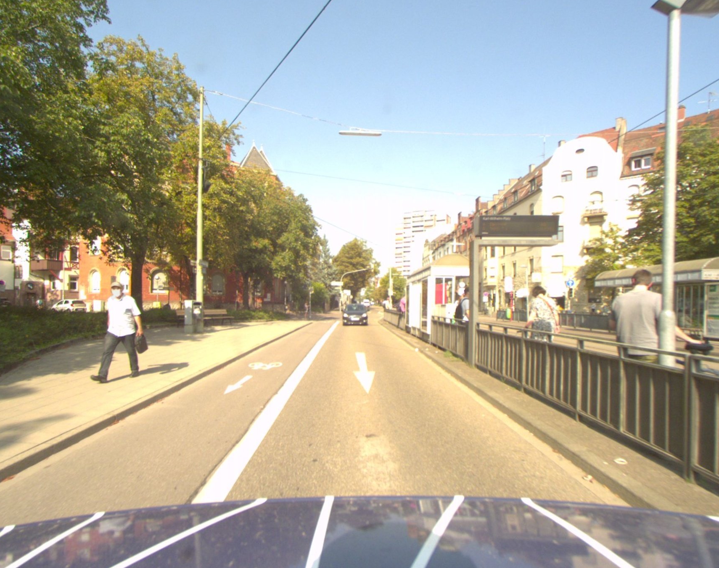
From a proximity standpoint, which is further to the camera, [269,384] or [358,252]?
[358,252]

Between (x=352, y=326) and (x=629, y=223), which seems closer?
(x=352, y=326)

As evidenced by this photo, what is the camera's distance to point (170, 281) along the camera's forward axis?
127 feet

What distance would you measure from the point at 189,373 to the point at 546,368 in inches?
268

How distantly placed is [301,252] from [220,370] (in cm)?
1979

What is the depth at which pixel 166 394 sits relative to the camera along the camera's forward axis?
614 cm

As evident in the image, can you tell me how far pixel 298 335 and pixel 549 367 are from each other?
568 inches

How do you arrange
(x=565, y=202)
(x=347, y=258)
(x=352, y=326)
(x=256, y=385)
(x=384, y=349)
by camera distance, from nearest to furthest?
(x=256, y=385) → (x=384, y=349) → (x=352, y=326) → (x=565, y=202) → (x=347, y=258)

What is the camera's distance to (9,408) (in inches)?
189

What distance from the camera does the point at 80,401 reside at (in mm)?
5408

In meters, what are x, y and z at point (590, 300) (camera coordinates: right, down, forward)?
(25.38, 1.94, 44.72)

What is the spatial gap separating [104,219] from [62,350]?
3879 millimetres

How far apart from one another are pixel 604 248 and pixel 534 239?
38346 millimetres

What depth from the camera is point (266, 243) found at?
2650 centimetres

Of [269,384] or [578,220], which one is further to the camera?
[578,220]

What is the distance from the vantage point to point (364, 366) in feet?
31.2

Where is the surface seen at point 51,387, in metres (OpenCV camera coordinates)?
(-5.22, 1.74, 5.98)

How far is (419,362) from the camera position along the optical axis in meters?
10.2

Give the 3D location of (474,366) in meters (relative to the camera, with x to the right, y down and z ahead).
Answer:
(2.33, 1.71, 8.02)

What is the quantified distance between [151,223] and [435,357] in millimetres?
11447

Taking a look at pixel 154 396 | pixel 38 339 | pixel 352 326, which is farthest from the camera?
pixel 352 326

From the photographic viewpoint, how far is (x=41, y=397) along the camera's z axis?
5.40 meters

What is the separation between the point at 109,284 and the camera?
37.7 meters
